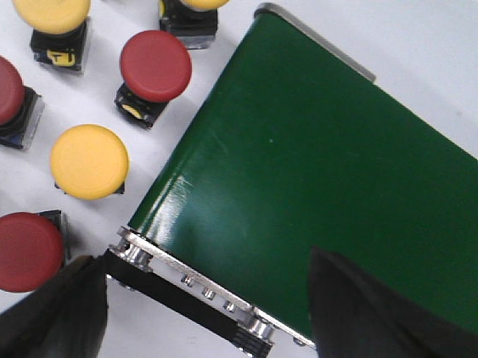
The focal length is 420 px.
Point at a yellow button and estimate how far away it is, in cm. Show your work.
Pixel: (90, 159)
Edge pixels: (50, 162), (128, 162)
Apparent size = 128 - 50 = 78 px
Real size ≈ 3.8 cm
Depth = focal length * real size / apparent size = 420 * 3.8 / 78 = 20.5 cm
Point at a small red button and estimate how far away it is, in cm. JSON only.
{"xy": [20, 248], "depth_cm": 20.1}
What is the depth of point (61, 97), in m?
0.283
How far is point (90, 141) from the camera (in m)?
0.211
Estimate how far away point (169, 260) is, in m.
0.219
